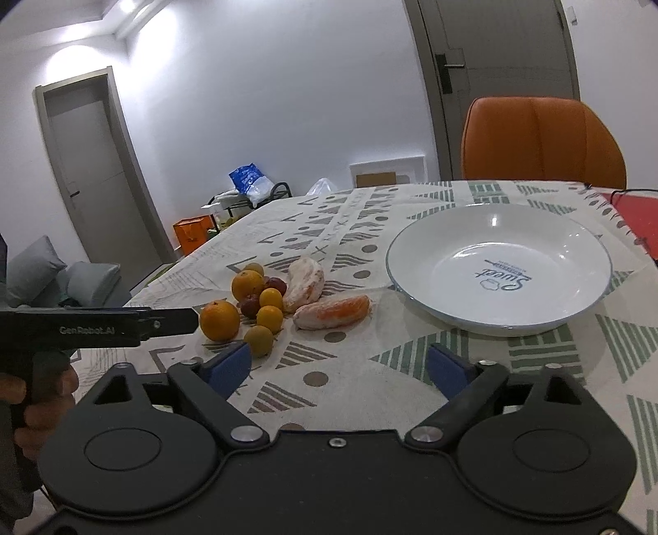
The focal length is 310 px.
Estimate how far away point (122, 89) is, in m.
1.880
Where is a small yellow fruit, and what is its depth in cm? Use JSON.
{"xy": [270, 316], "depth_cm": 27.0}
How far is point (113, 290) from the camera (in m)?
1.315
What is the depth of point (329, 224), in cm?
47.2
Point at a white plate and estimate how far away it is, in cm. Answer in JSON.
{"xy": [496, 270], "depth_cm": 26.7}
